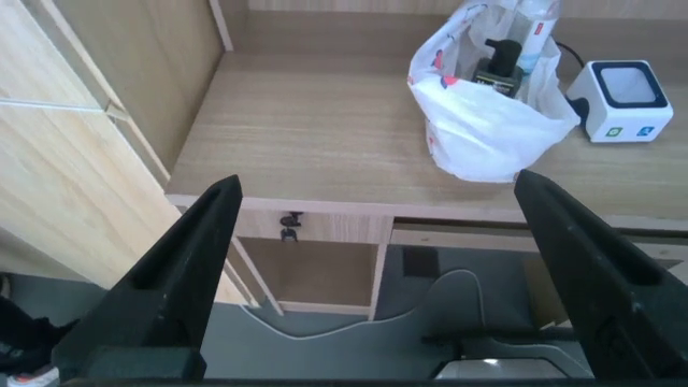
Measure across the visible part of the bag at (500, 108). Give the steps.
True span ~ 22.6 cm
Opposite edges: (432, 36), (543, 153)
Span in pixels = sqrt((543 - 432)**2 + (153 - 36)**2) = 161 px
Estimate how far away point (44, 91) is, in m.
0.410
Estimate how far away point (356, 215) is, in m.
0.529
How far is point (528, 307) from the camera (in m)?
1.105
